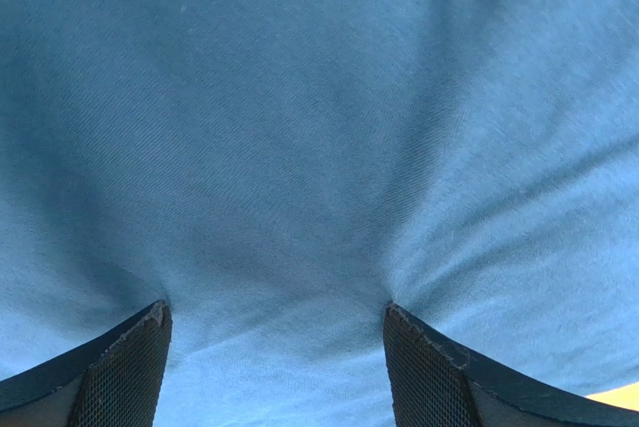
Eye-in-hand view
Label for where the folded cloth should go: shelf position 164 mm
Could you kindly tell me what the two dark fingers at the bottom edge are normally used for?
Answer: Gripping and picking up objects
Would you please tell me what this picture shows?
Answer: A piece of blue fabric with soft folds fills most of the view, with two dark gripper fingers at the bottom and a bit of yellow-orange surface in the lower right corner.
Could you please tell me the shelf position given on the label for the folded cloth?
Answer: The label gives a shelf position of 164 mm.
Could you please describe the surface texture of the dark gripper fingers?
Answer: Fine ridges or a fine grid
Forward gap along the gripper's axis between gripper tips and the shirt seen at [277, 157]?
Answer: Approx. 0.3in.
